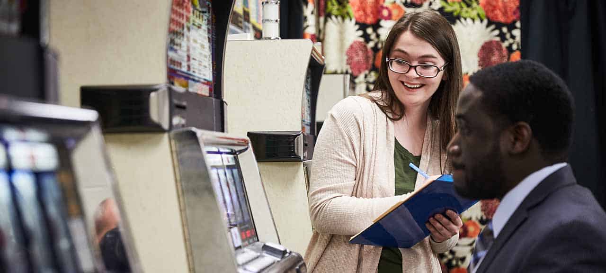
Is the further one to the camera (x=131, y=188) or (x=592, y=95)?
(x=592, y=95)

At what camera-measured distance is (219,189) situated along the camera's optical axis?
1514 mm

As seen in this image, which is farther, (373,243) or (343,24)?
(343,24)

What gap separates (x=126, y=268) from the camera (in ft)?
2.99

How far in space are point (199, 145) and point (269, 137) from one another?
3.87ft

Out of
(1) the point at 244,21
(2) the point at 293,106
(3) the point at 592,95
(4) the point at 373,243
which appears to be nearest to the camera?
(4) the point at 373,243

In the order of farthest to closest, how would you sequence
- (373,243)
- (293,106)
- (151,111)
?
(293,106), (373,243), (151,111)

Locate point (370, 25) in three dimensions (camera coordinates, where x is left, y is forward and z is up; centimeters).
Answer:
(-44, 432, 71)

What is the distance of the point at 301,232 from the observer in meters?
2.60

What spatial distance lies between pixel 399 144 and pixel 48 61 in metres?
1.33

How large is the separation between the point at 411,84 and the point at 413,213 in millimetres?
436

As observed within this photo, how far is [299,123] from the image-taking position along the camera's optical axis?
2500mm

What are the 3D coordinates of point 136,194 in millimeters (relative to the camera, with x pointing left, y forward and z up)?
(309, 1238, -108)

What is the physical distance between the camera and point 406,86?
6.44ft

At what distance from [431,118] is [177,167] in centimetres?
103

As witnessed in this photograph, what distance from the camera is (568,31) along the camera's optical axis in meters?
4.30

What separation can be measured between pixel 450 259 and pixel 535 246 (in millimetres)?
3235

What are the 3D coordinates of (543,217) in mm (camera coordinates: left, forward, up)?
(-420, 1164, -142)

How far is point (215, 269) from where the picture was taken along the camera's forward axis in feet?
4.21

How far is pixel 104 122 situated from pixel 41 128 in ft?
1.48

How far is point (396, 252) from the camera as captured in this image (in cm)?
192

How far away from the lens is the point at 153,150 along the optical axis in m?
1.24

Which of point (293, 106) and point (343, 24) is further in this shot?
point (343, 24)
